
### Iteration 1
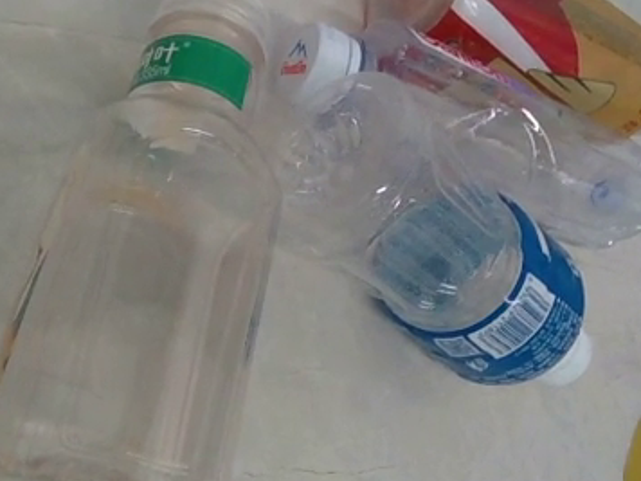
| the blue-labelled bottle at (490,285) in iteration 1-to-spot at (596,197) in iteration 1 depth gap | 9 centimeters |

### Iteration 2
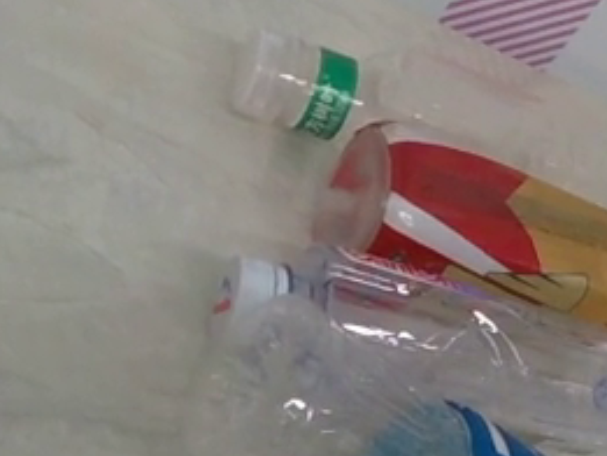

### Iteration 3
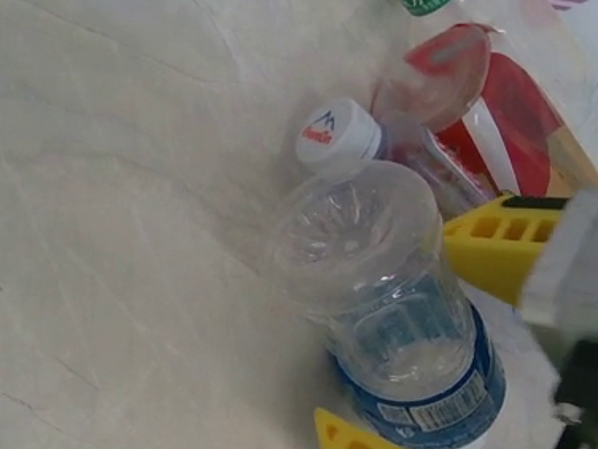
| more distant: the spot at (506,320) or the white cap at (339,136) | the spot at (506,320) |
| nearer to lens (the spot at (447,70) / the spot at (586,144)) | the spot at (447,70) |
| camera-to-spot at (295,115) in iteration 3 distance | 29 centimeters |
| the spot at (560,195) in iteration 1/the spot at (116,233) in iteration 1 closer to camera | the spot at (116,233) in iteration 1 |
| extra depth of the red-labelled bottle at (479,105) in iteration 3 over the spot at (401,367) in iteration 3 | 6 centimeters |
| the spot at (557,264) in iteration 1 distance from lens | 25 centimeters |
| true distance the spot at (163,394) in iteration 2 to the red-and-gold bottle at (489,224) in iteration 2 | 14 centimeters |
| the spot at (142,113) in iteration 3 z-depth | 23 centimeters |
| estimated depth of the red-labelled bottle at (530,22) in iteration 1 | 29 centimeters |
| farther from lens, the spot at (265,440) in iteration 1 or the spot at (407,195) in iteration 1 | the spot at (265,440) in iteration 1 |
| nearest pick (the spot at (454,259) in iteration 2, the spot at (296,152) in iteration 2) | the spot at (454,259) in iteration 2 |
